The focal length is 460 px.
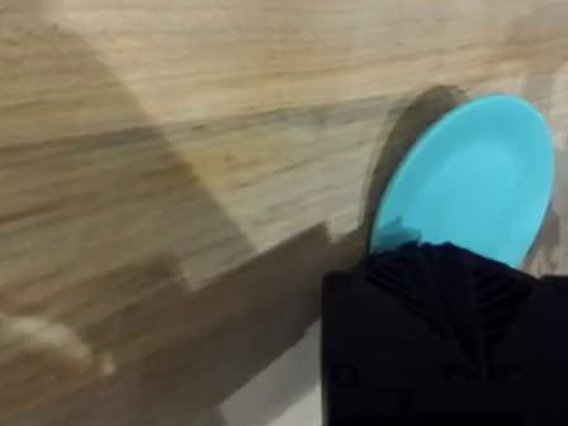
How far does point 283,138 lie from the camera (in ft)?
0.479

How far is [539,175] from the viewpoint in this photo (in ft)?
0.732

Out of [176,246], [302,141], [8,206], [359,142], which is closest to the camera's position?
[8,206]

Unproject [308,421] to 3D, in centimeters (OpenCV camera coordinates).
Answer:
(1.1, 8.8, 19.3)

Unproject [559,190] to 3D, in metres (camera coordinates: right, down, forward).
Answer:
(0.232, -0.019, 0.376)

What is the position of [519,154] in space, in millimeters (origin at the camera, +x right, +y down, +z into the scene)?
(115, -29, 220)

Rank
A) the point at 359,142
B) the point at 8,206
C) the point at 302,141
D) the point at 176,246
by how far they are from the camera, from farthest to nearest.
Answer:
1. the point at 359,142
2. the point at 302,141
3. the point at 176,246
4. the point at 8,206

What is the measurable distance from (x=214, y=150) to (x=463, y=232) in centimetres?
14.0

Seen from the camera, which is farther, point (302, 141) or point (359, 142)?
point (359, 142)

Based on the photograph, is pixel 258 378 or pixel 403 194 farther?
pixel 403 194

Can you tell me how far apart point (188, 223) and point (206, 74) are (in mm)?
40

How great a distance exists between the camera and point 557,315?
0.483 ft

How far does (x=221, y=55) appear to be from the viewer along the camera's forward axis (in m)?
0.124

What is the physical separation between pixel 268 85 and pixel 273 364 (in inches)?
3.86

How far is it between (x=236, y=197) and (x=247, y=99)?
28 millimetres

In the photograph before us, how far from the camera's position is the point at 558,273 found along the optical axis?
1.443 feet

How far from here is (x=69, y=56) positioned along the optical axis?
0.325 ft

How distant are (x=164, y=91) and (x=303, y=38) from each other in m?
0.051

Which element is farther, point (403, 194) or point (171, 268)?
point (403, 194)

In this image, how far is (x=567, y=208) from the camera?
1.335 feet

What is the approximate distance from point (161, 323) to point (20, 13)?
8.1 centimetres

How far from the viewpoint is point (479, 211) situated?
22.0 centimetres

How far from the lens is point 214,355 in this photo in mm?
147
